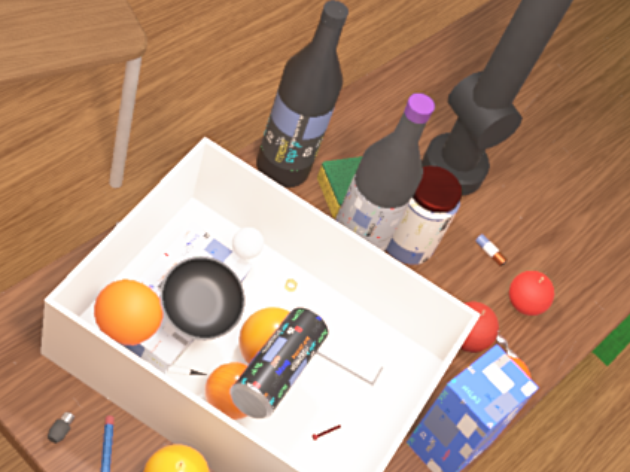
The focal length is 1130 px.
Estimate how far the box @ x=471, y=413 lies from the pencil @ x=106, y=456 in the physical scene. Tell me briefly.
Answer:
Roughly 0.40 m.
Depth to the pencil @ x=106, y=456, please. Tell me briefly.
Answer:
Its depth is about 1.26 m.
Depth of pixel x=233, y=142 minus depth of the box @ x=471, y=413? Tell me briefly.
Answer:
Just about 1.52 m.
Figure out whether pixel x=331, y=191 or pixel x=237, y=34 is nearer the camera. Tell me briefly.
Answer:
Pixel x=331, y=191, it seems.
